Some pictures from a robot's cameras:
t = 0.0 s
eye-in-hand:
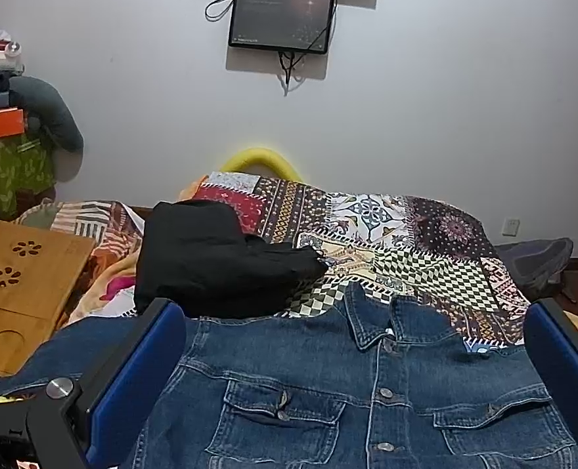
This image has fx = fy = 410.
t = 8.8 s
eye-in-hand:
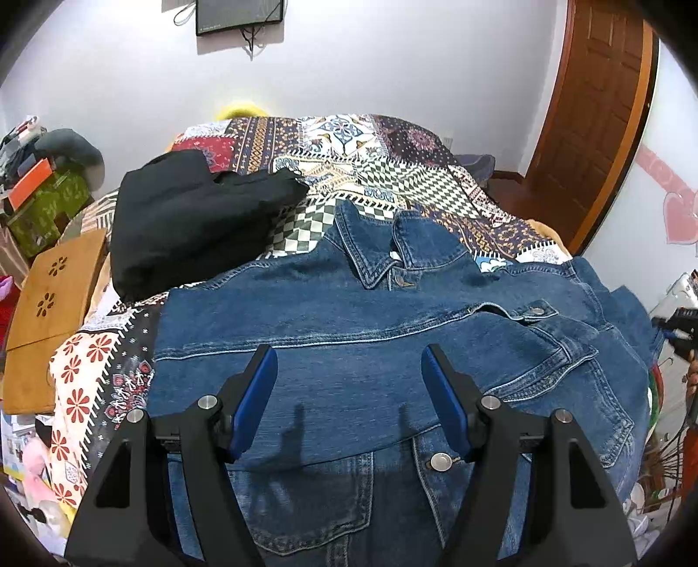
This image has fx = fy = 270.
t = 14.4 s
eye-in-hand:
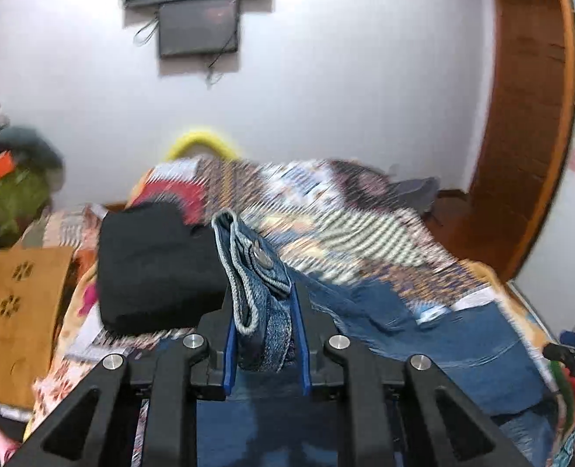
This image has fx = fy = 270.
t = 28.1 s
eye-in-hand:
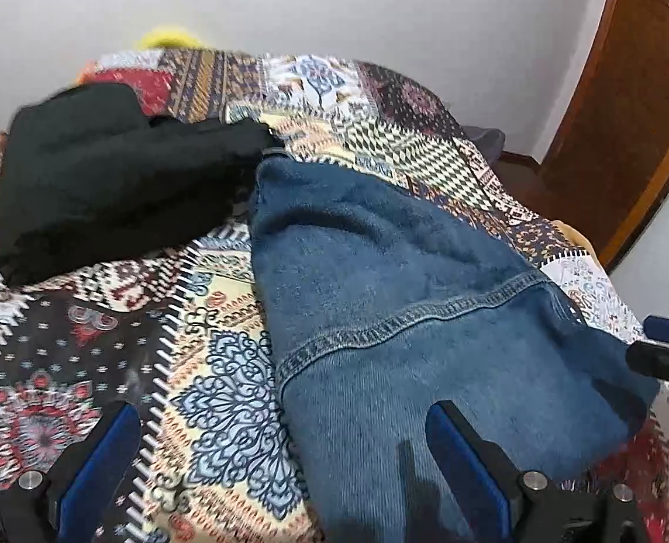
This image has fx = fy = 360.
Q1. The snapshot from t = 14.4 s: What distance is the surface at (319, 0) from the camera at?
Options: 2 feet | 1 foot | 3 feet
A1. 3 feet

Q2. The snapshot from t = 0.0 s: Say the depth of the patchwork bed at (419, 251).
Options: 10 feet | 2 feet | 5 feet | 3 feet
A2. 3 feet

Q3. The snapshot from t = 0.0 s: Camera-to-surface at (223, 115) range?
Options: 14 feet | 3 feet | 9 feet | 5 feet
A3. 5 feet

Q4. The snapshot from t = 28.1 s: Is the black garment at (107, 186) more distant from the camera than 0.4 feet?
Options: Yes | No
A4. Yes

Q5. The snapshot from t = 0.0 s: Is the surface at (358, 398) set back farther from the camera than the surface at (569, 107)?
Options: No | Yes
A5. No

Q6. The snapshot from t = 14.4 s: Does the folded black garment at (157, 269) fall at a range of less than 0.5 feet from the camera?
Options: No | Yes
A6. No

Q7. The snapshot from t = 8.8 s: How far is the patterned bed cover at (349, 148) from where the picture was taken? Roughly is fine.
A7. 2 feet.

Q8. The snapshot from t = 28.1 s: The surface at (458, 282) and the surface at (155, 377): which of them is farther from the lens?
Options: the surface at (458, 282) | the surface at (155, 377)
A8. the surface at (458, 282)

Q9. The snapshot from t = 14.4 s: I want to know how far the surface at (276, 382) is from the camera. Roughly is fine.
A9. 1 foot.

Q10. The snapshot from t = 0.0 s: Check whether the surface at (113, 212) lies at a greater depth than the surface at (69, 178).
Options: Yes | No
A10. No

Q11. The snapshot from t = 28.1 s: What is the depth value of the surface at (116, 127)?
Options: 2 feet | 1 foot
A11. 1 foot

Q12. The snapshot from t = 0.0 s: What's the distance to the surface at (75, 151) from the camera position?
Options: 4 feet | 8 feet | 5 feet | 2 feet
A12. 5 feet

